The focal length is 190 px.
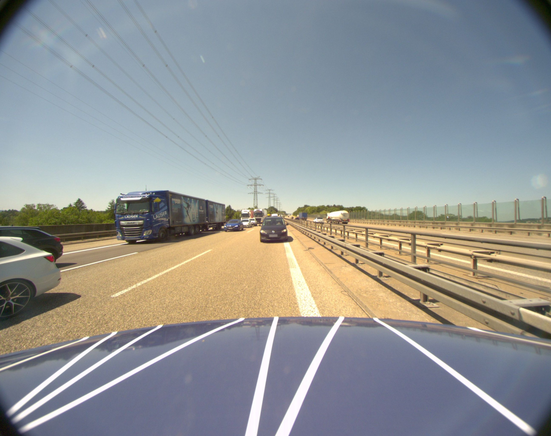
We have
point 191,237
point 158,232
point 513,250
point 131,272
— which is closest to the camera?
point 131,272

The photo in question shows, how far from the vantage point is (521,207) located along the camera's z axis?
19106 mm

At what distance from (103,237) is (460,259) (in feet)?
82.8

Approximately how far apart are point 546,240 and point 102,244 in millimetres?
35122

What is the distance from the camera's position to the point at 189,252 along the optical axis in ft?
32.9

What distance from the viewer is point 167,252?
33.6ft

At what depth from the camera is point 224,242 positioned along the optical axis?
13635 millimetres

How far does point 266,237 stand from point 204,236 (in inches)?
382

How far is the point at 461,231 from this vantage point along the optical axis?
23.5m

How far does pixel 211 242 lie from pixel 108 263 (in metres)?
6.42

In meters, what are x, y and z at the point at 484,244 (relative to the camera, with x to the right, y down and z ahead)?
(13.79, 1.58, 12.85)

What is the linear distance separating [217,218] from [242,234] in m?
9.15

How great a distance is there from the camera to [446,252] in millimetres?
5415

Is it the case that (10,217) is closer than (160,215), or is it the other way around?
(160,215)

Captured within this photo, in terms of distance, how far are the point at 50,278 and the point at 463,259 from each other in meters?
8.91

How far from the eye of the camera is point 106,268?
7.16 metres

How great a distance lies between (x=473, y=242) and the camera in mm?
13505

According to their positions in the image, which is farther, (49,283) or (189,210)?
(189,210)

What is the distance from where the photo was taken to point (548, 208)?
17.3 metres

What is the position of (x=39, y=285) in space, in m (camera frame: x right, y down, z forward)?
(-4.47, 1.23, 3.64)

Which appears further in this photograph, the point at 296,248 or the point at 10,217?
the point at 10,217

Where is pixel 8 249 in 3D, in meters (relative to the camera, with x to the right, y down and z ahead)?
(-4.77, 0.53, 3.44)

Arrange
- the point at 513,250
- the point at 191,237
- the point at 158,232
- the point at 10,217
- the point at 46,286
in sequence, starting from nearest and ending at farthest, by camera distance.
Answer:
the point at 46,286 → the point at 513,250 → the point at 158,232 → the point at 191,237 → the point at 10,217
